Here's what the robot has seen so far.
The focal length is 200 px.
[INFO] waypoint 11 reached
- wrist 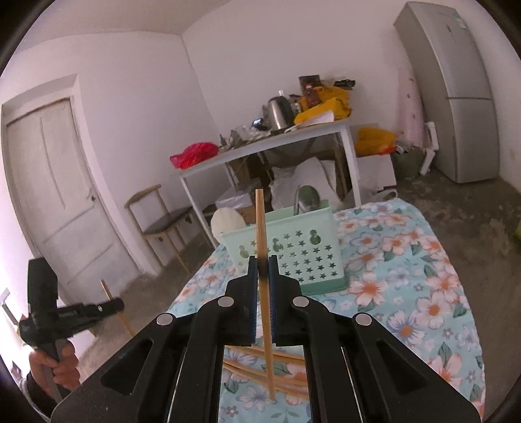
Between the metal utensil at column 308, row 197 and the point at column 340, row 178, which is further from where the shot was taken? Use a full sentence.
In this photo, of the point at column 340, row 178 and the metal utensil at column 308, row 197, the more distant one is the point at column 340, row 178.

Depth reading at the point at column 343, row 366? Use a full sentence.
The estimated depth of the point at column 343, row 366 from the camera is 44 mm.

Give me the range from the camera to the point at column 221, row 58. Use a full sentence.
In this image, the depth of the point at column 221, row 58 is roughly 1874 mm.

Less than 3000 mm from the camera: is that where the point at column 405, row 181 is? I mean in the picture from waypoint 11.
yes

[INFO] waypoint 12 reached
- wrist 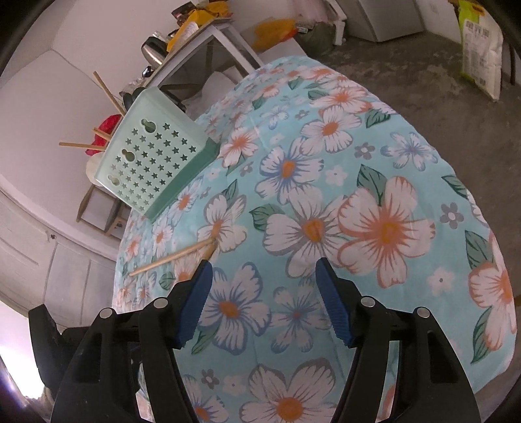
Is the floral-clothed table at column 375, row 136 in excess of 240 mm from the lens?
no

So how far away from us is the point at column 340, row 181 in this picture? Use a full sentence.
The distance between the lens and the point at column 340, row 181 is 138 mm.

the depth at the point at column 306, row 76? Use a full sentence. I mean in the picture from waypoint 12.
The distance from the camera to the point at column 306, row 76 comes out to 250 mm.

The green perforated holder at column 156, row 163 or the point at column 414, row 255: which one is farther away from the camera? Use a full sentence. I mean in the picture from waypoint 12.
Of the green perforated holder at column 156, row 163 and the point at column 414, row 255, the one with the larger depth is the green perforated holder at column 156, row 163.

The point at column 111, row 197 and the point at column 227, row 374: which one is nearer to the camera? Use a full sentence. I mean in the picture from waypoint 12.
Between the point at column 111, row 197 and the point at column 227, row 374, the one closer to the camera is the point at column 227, row 374.

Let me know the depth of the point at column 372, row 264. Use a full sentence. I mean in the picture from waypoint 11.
The estimated depth of the point at column 372, row 264 from the camera is 307 mm.

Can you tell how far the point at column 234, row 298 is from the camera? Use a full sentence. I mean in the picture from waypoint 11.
Relative to the camera, the point at column 234, row 298 sits at a depth of 84 mm.

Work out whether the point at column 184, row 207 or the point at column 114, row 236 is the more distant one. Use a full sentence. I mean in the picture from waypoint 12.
Of the point at column 184, row 207 and the point at column 114, row 236, the one farther from the camera is the point at column 114, row 236.

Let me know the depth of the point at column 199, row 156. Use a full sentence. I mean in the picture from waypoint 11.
In camera coordinates, the point at column 199, row 156 has a depth of 1213 mm.

